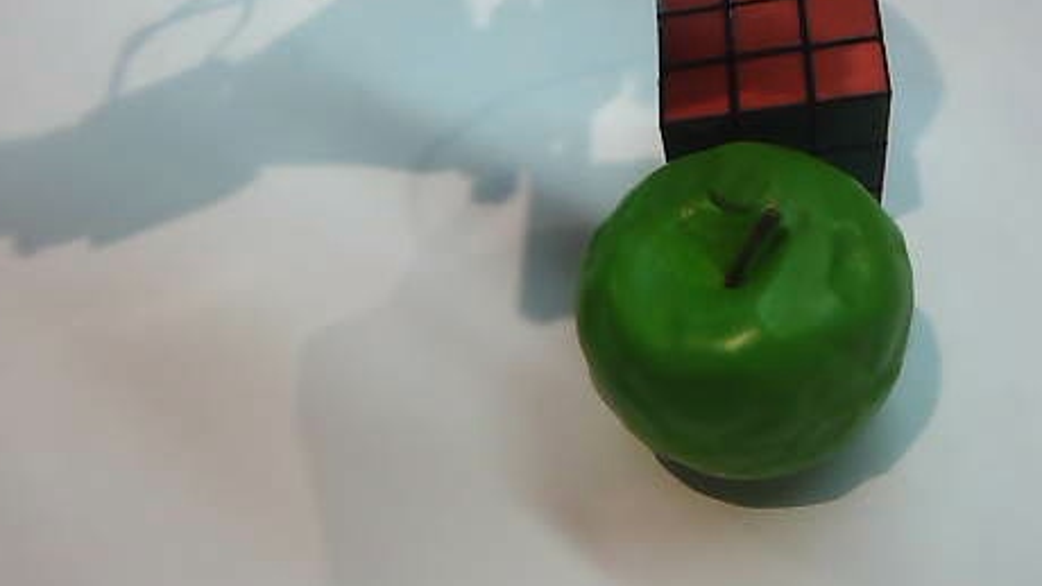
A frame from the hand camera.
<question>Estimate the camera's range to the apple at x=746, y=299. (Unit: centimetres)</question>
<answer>about 22.5 centimetres</answer>
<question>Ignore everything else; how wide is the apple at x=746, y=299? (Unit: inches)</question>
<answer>about 3.0 inches</answer>
